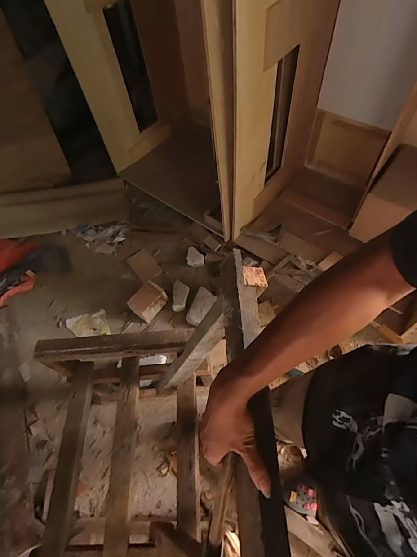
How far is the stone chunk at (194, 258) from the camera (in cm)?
163.3
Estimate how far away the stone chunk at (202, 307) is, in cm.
145.5
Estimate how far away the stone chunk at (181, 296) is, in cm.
151.6
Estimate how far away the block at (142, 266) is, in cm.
167.8
